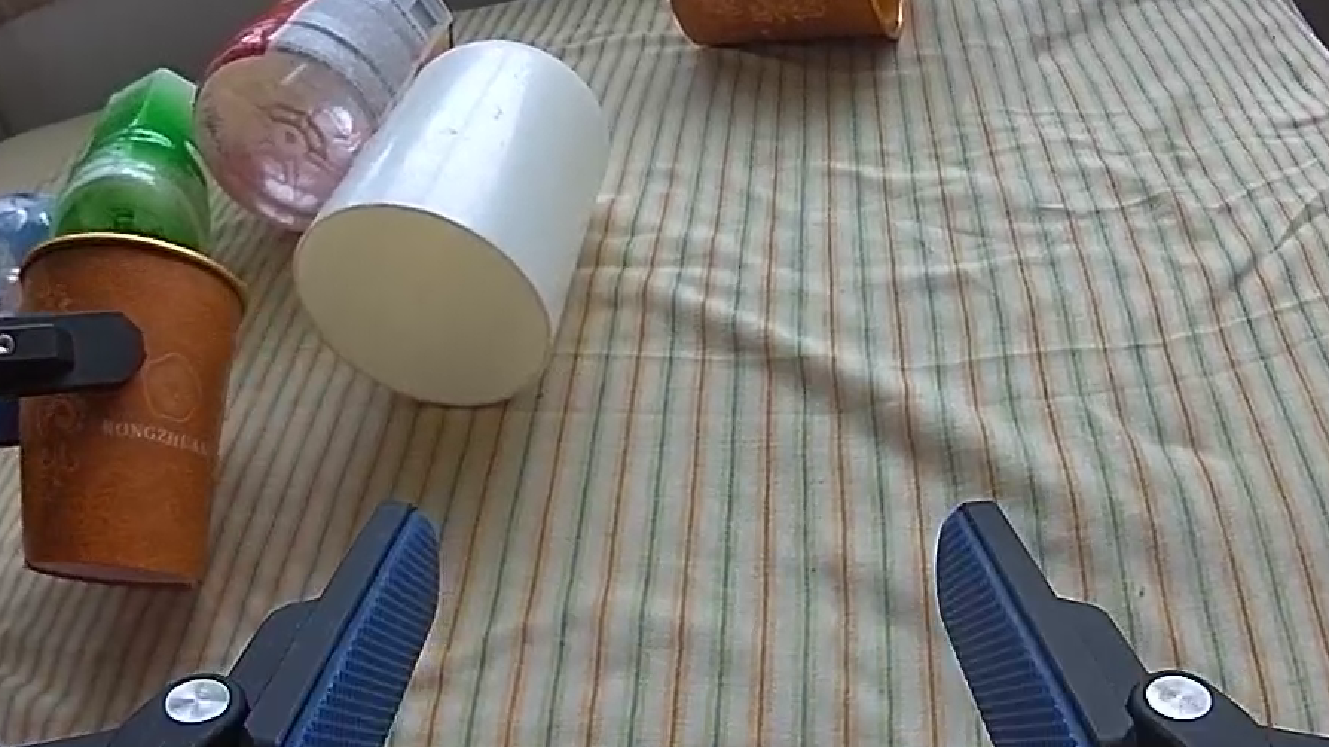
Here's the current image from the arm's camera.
- If a tool sweeps the brown patterned paper cup located at <115, 467> leftward in the camera image, does the brown patterned paper cup located at <115, 467> get closer to the white cup located at <437, 259>?
1. yes
2. no
- 2.
- Sweeping your eyes across this photo in one direction, from which side, left or right, should you start so that the brown patterned paper cup located at <115, 467> is seen before the white cup located at <437, 259>?
1. left
2. right
- 1.
- If you rotated this photo by 180 degrees, would the white cup located at <437, 259> be the higher of the two, compared with the brown patterned paper cup located at <115, 467>?
1. yes
2. no
- 2.
- Which direction, right or left, would you tug the striped cloth located at <1097, 259> to get it farther from the middle of the image?
1. right
2. left
- 1.
